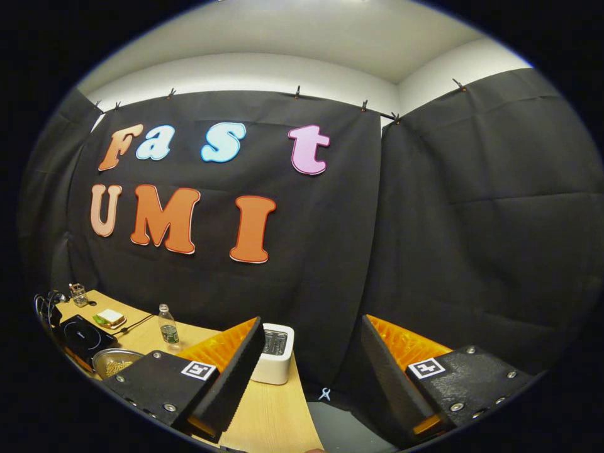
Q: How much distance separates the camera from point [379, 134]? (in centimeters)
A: It's 82 centimeters away.
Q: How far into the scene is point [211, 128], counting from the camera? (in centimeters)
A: The camera is 72 centimeters from point [211, 128].
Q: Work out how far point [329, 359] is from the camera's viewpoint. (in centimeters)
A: Around 75 centimeters.
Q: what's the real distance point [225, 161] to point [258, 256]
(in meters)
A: My estimate is 0.44 meters.
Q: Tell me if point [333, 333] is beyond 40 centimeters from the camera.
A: yes
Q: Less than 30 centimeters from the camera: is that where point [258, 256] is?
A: no
